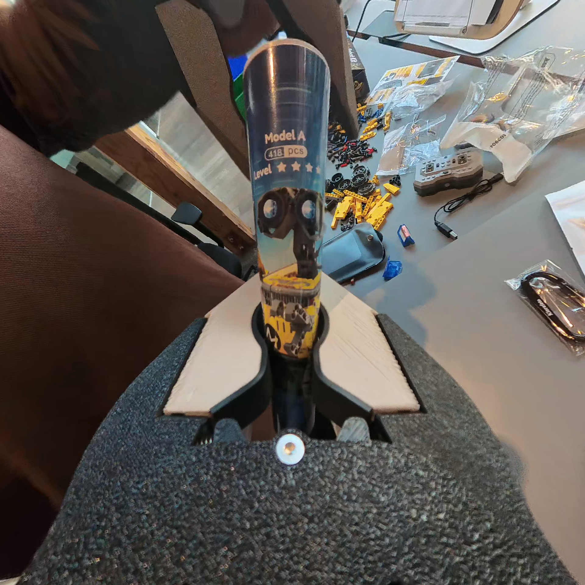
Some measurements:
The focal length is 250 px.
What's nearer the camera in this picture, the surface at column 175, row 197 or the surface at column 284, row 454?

surface at column 284, row 454

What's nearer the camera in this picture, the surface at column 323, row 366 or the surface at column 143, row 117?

surface at column 323, row 366

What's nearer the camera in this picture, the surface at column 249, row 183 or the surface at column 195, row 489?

surface at column 195, row 489

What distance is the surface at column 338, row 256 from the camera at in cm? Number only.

50.4

